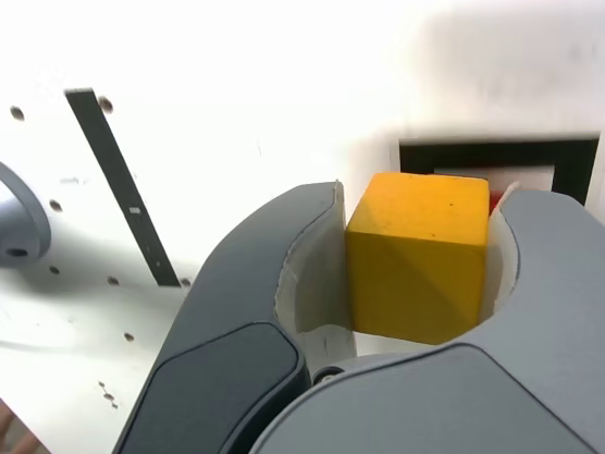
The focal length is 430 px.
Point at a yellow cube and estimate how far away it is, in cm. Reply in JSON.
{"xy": [419, 247], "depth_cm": 11.6}
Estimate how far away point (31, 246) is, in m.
0.306
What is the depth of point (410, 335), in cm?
13.0
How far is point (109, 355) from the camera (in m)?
0.393
